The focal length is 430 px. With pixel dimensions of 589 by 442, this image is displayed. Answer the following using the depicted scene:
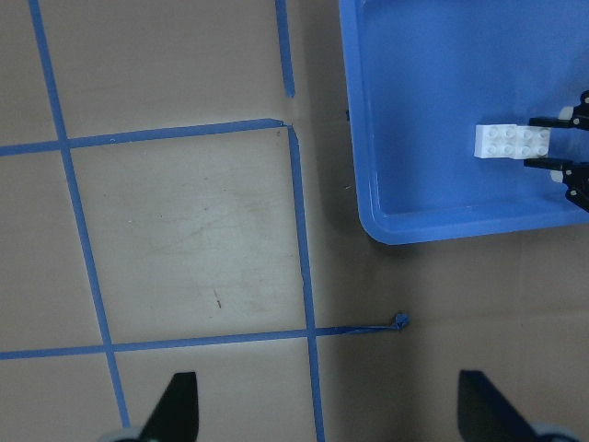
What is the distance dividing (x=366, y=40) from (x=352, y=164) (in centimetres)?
12.0

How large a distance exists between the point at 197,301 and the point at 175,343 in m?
0.061

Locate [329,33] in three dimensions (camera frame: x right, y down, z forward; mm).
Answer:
(31, -184, 414)

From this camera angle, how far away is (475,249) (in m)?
0.465

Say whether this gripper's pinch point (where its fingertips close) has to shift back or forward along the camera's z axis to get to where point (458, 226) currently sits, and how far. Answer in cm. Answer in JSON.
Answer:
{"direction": "forward", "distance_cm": 26.9}

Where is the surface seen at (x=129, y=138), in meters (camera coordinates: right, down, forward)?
(-0.174, -0.087, 0.443)

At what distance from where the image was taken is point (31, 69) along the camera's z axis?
42.8cm

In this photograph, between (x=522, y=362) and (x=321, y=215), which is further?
(x=522, y=362)

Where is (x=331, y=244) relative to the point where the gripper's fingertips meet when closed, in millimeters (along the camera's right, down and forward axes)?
(26, -34, 307)

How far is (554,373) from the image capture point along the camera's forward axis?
0.500 metres

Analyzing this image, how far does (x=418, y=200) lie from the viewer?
453 millimetres

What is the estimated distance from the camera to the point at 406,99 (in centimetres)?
42.8

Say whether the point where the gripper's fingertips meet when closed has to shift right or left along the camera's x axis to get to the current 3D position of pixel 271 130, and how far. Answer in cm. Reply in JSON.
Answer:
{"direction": "left", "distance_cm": 3.9}

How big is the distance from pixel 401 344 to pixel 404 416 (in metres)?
0.097

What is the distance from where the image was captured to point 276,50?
419 mm

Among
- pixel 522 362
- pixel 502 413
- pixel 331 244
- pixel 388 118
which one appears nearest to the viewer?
pixel 502 413

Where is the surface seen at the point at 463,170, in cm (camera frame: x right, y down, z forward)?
(17.3, -5.4, 44.4)

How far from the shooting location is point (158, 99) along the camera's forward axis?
433mm

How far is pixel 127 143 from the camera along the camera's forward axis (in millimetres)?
444

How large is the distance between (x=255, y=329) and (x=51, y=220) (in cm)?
25.5

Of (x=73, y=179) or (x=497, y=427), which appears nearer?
(x=497, y=427)

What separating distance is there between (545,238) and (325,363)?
28.1cm

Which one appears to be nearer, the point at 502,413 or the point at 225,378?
the point at 502,413

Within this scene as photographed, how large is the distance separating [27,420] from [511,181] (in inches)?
25.08

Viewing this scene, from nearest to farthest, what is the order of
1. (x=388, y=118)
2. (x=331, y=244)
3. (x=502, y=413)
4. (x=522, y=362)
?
1. (x=502, y=413)
2. (x=388, y=118)
3. (x=331, y=244)
4. (x=522, y=362)

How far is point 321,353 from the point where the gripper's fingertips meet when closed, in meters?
0.353

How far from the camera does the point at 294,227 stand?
0.463m
